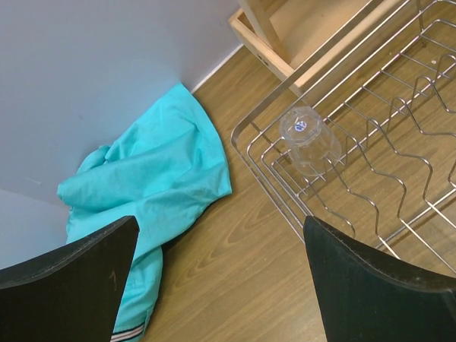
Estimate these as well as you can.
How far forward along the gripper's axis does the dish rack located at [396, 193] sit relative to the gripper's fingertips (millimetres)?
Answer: 136
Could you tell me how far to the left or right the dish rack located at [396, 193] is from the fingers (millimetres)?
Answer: right: 201
